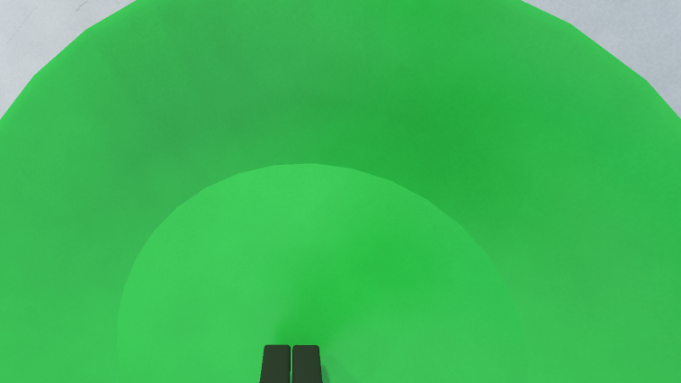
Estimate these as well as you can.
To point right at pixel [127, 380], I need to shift 6.4 centimetres left and 2.1 centimetres down.
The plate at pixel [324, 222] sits 14.5 centimetres from the camera.
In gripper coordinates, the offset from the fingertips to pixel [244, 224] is 1.6 centimetres left, 4.3 centimetres up and 1.2 centimetres forward.
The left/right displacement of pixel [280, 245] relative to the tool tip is 0.4 centimetres left.
